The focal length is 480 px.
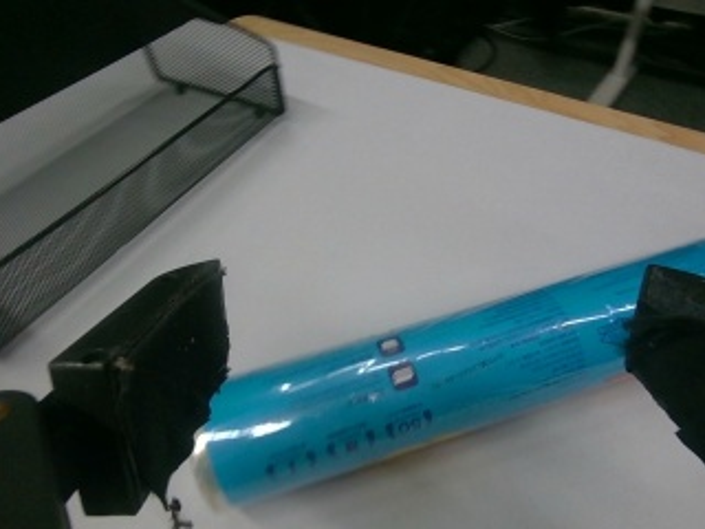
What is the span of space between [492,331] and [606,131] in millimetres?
289

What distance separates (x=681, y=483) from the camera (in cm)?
22.6

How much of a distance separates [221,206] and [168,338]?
32.9 centimetres

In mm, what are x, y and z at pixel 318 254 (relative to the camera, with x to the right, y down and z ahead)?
(-24, -7, 346)

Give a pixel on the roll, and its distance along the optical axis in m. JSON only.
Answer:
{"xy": [485, 353], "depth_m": 0.217}

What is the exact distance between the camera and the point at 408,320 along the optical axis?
30.3cm

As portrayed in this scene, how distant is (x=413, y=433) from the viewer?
0.704ft

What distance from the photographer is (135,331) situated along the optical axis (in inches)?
2.71

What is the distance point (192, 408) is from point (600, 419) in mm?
242

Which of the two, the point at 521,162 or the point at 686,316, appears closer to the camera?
the point at 686,316

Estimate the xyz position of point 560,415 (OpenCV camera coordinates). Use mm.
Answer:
(114, 82, 254)

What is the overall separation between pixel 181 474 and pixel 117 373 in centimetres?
22.1

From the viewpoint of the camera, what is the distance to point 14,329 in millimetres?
311

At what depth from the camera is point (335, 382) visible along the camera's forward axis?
21.4 cm

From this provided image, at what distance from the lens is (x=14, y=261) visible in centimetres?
28.8

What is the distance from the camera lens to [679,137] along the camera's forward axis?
0.401m

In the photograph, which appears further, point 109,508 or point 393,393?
point 393,393

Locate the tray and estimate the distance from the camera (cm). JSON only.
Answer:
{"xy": [210, 71], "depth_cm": 47.1}

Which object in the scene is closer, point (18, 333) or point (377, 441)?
point (377, 441)
